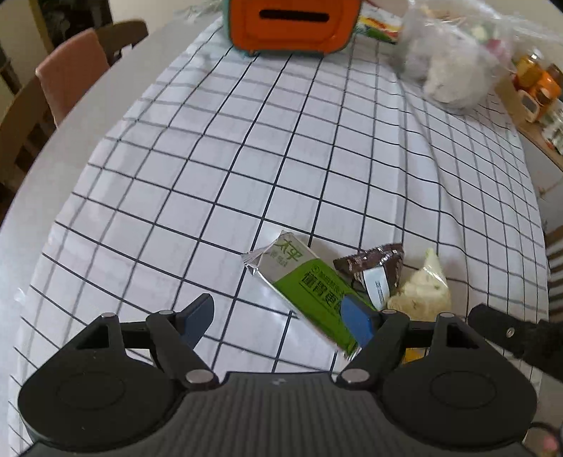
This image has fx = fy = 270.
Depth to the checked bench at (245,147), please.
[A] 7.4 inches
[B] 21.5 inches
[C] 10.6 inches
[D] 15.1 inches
[C] 10.6 inches
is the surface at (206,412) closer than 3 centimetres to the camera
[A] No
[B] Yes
[A] No
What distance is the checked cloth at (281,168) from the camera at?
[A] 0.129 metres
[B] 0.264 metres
[B] 0.264 metres
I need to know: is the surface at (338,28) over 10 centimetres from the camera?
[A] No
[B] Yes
[B] Yes
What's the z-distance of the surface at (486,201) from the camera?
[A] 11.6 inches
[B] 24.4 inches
[A] 11.6 inches
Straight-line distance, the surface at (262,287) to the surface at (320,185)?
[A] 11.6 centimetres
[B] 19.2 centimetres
[A] 11.6 centimetres
